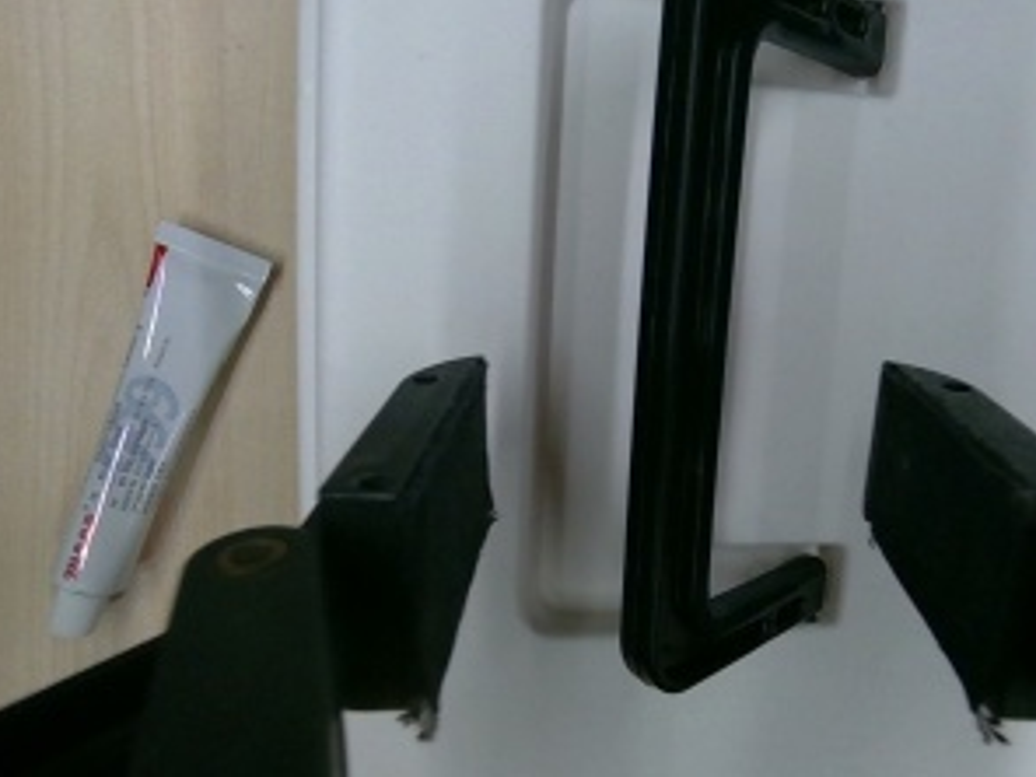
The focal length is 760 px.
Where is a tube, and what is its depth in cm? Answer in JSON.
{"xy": [152, 428], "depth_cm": 23.7}
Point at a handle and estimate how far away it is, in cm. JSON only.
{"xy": [687, 320], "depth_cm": 8.9}
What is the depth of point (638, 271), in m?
0.127
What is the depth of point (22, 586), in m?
0.252
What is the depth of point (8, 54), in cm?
22.7
